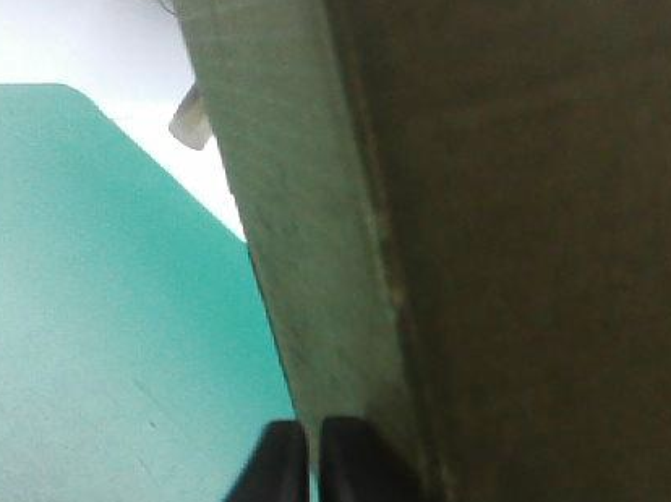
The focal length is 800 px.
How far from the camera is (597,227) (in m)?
0.086

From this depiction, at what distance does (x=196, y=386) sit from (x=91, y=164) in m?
0.289

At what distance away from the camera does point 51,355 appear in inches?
21.83

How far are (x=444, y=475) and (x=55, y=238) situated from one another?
62.2 centimetres

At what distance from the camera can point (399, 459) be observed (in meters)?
0.102

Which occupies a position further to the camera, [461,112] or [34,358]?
[34,358]

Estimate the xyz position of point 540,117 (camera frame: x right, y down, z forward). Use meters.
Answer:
(0.020, -0.013, 0.081)

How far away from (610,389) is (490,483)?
0.017 metres

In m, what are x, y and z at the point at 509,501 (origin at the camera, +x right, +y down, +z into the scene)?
(0.021, 0.030, 0.095)

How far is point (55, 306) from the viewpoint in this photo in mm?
598

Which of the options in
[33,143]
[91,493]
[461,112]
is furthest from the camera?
[33,143]

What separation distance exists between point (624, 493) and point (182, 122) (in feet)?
4.306

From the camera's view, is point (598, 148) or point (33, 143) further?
point (33, 143)

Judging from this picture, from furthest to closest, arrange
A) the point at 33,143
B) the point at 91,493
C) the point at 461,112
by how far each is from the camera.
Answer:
the point at 33,143, the point at 91,493, the point at 461,112

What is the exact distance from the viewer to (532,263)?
0.282 feet

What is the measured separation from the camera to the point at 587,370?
9.1 centimetres

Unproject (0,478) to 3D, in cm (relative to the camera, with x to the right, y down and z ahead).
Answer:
(-19.3, 13.2, 45.7)

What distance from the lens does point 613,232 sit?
8.6 centimetres

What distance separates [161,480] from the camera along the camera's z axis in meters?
0.533

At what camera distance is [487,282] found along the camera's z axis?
0.282ft

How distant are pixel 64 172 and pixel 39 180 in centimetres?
3.8

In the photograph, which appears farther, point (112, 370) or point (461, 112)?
point (112, 370)

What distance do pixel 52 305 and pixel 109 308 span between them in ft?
0.172
